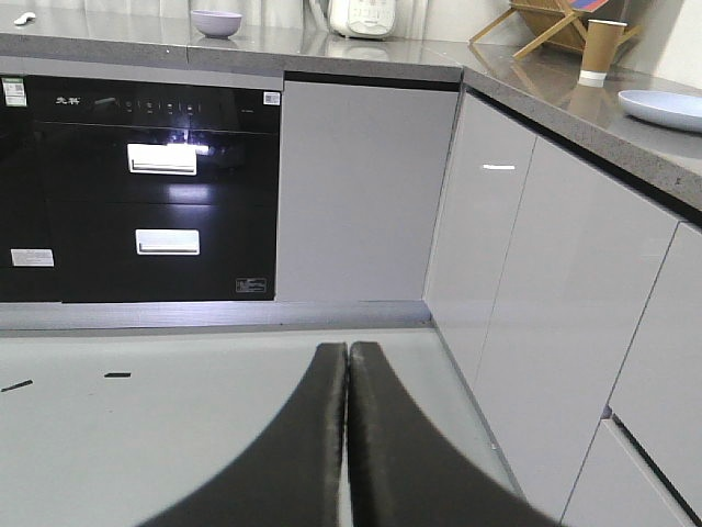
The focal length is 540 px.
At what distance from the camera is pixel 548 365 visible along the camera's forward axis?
998 millimetres

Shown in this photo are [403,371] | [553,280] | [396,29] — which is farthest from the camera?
[396,29]

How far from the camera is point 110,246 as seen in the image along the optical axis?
1507 mm

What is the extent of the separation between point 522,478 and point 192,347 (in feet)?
3.178

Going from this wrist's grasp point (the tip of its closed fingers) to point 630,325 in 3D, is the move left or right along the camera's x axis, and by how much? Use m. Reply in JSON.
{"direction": "right", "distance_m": 0.395}

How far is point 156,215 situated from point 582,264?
1.083 m

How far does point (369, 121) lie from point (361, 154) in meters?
0.092

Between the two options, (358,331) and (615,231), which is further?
(358,331)

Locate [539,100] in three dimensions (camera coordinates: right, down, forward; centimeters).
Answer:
(35.7, -27.9, 105.1)

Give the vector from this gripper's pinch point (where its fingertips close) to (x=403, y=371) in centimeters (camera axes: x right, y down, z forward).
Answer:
(14.9, 33.1, 146.9)

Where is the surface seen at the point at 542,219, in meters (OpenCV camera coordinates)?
(0.357, -0.052, 1.030)

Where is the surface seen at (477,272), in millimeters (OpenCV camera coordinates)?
(305, 63, 1325)

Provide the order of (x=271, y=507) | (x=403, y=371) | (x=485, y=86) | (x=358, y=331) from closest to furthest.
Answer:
(x=271, y=507)
(x=485, y=86)
(x=403, y=371)
(x=358, y=331)

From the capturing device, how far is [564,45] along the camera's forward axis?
1648 millimetres

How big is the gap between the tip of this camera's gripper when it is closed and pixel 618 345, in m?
0.800

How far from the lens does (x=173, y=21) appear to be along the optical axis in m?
1.727

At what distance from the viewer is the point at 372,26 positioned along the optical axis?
174.0cm

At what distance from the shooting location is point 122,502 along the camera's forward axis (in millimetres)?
1130

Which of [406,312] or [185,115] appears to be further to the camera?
[406,312]

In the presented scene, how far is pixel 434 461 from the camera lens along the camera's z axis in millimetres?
75

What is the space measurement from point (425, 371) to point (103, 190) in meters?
1.010

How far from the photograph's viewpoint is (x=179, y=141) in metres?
1.400

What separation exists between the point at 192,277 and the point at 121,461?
21.13 inches

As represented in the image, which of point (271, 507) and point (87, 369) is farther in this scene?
point (87, 369)

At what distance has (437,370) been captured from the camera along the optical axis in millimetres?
1608

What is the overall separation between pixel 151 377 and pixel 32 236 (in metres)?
0.486

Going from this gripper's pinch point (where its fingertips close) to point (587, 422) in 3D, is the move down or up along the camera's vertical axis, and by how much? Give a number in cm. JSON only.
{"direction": "down", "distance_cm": 24.8}
